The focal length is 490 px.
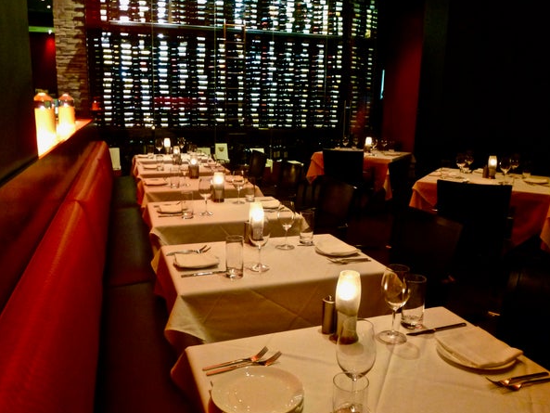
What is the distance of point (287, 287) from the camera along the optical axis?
1980 mm

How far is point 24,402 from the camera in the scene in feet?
3.37

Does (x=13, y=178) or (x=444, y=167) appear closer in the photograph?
(x=13, y=178)

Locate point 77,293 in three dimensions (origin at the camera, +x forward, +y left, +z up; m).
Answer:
(1.76, 0.69, -0.31)

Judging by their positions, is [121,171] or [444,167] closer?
[444,167]

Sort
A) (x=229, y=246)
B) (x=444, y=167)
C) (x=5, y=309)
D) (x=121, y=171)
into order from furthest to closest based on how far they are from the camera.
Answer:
1. (x=121, y=171)
2. (x=444, y=167)
3. (x=229, y=246)
4. (x=5, y=309)

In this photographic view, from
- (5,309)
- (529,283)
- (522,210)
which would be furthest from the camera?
(522,210)

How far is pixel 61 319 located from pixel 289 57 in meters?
7.99

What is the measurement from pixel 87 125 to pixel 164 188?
6.98ft

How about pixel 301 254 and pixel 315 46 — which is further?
pixel 315 46

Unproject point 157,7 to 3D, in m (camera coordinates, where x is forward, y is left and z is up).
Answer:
(7.93, 1.87, 3.15)

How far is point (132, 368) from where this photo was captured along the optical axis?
194 cm

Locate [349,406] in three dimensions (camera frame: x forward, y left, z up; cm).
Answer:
(105, -16, -43)

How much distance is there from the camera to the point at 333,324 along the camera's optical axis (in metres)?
1.56

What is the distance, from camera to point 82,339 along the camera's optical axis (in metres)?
1.63

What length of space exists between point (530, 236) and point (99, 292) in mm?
3431

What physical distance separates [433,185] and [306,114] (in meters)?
5.03

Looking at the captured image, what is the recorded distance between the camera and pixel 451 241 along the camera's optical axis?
2367mm

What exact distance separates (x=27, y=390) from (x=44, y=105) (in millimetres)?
3413

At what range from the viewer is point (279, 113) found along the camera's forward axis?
902cm

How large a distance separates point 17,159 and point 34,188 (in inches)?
7.3

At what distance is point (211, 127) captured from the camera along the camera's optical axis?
8574mm

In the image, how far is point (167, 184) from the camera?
4.28 metres
